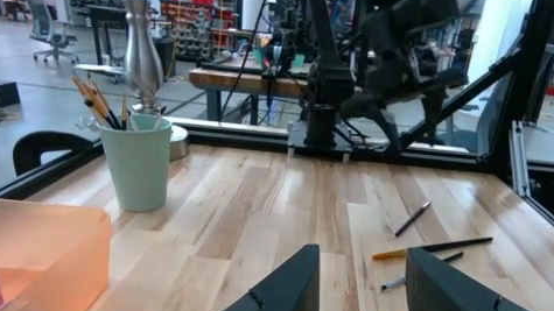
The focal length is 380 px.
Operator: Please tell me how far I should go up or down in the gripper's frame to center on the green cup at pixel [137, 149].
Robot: Down: 3.1 centimeters.
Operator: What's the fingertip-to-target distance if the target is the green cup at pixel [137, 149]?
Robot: 41.1 centimeters.
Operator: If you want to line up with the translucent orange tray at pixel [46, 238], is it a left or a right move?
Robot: Left.
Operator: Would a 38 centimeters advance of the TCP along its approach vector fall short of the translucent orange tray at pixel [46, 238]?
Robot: No.
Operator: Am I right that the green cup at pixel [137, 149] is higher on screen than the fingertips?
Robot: Yes.
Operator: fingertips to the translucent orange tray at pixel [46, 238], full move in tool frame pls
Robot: Left: 27.4 centimeters; down: 8.9 centimeters; forward: 21.5 centimeters.
